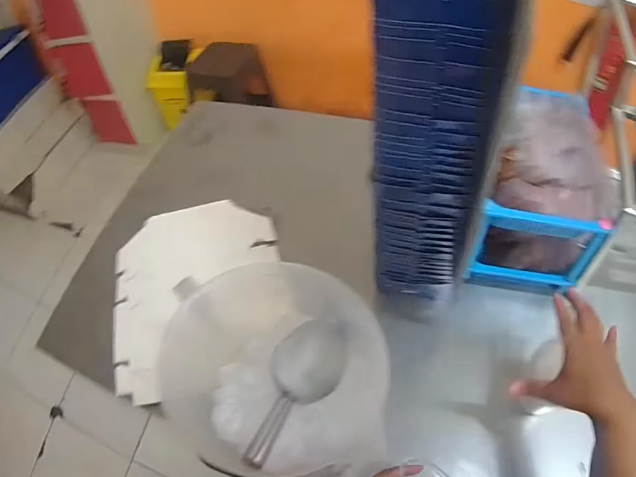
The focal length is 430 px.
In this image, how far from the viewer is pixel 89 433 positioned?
132.7cm

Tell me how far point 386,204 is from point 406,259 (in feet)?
0.40

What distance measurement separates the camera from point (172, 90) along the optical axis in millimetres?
1774

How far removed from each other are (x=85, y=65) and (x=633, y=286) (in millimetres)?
2128

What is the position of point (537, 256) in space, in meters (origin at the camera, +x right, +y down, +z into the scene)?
(0.352, 0.035, 0.631)

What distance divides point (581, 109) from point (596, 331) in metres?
0.41

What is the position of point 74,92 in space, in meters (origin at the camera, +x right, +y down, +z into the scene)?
(-1.236, -0.704, 1.826)

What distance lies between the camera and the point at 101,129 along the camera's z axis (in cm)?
195.1

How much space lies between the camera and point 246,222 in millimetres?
756

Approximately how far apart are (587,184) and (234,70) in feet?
5.30

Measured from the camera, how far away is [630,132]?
1.550 ft

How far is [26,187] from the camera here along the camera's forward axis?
6.338 feet

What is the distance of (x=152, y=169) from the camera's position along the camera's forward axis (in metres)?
0.88

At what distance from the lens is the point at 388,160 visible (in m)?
0.43

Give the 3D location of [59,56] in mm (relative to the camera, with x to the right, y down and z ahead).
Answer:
(-1267, -849, 1676)

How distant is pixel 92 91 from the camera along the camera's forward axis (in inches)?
71.06

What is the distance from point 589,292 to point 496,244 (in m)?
0.20
